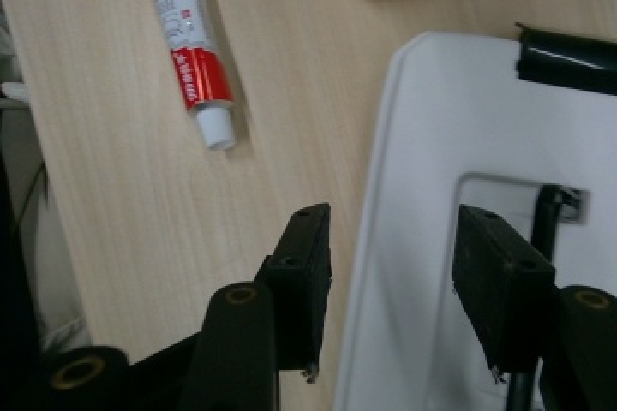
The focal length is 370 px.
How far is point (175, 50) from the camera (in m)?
0.17
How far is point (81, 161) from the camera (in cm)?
18.5
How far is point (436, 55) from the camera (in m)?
0.16
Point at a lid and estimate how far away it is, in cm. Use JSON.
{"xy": [213, 115], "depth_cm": 16.9}
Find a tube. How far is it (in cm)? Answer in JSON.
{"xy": [196, 47], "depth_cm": 16.7}
